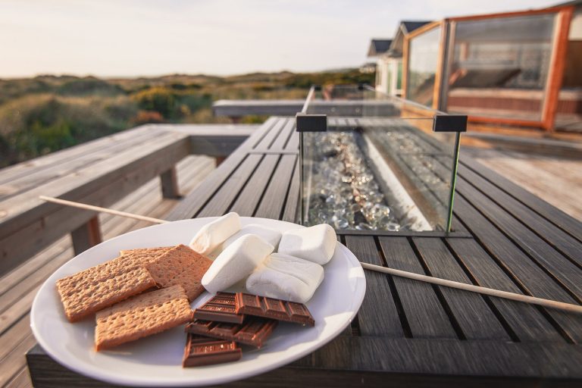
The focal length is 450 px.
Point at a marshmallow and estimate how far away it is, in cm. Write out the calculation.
Pixel: (286, 278)
Edge pixels: (246, 280), (323, 277)
Size in pixels = sqrt((323 - 246)**2 + (280 - 277)**2) = 77 px
Real size ~ 5.2 cm
Depth = focal length * real size / size in pixels = 450 * 5.2 / 77 = 30.4 cm
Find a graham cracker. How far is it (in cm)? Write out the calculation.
Pixel: (102, 286)
Edge pixels: (61, 301), (147, 270)
Size in pixels = sqrt((147 - 61)**2 + (301 - 270)**2) = 91 px
Real size ~ 6.2 cm
Depth = focal length * real size / size in pixels = 450 * 6.2 / 91 = 30.7 cm
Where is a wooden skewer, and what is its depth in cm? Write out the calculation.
Pixel: (477, 289)
Edge pixels: (360, 263), (581, 310)
Size in pixels = sqrt((581 - 360)**2 + (310 - 263)**2) = 226 px
Real size ~ 18.5 cm
Depth = focal length * real size / size in pixels = 450 * 18.5 / 226 = 36.8 cm
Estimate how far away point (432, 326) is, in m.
0.34
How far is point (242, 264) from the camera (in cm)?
31.1
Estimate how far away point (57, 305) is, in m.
0.29
